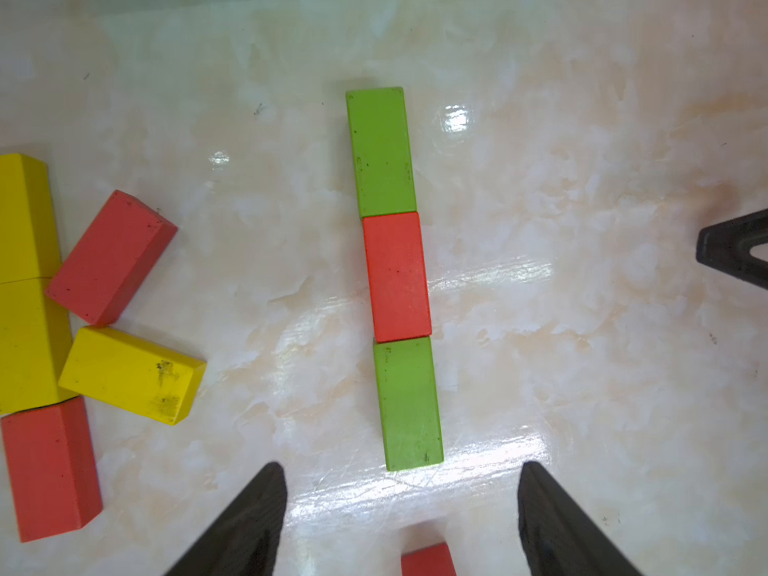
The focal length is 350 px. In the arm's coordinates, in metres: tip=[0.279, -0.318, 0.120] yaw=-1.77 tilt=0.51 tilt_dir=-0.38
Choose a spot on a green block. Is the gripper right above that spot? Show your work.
Green block: pixel (409, 404)
Where the gripper would land: (389, 393)
Gap right in the image: about 0.009 m
Gap up in the image: about -0.005 m
Image right, in the arm's axes = (cos(yaw), sin(yaw)) = (cos(-1.77), sin(-1.77)) = (-0.198, -0.980)
Image up, in the arm's axes = (-sin(yaw), cos(yaw)) = (0.980, -0.198)
Move = gap right * image right + gap up * image up = 0.009 * (-0.198, -0.980) + (-0.005) * (0.980, -0.198) = (-0.007, -0.008) m
Target = tip + move = (0.279, -0.318) + (-0.007, -0.008) = (0.272, -0.326) m
Distance to move = sqrt((-0.007)^2 + (-0.008)^2) = 0.011 m
Lined up (within 0.02 m)? 0.011 < 0.02, so yes
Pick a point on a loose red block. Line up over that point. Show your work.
Loose red block: pixel (430, 571)
Where the gripper would land: (389, 393)
Gap right in the image: about 0.021 m
Gap up in the image: about -0.091 m
Image right, in the arm's axes = (cos(yaw), sin(yaw)) = (cos(-1.77), sin(-1.77)) = (-0.198, -0.980)
Image up, in the arm's axes = (-sin(yaw), cos(yaw)) = (0.980, -0.198)
Move = gap right * image right + gap up * image up = 0.021 * (-0.198, -0.980) + (-0.091) * (0.980, -0.198) = (-0.093, -0.003) m
Target = tip + move = (0.279, -0.318) + (-0.093, -0.003) = (0.186, -0.321) m
Distance to move = sqrt((-0.093)^2 + (-0.003)^2) = 0.093 m
Lined up to begin with (within 0.02 m)? 0.093 >= 0.02, so no
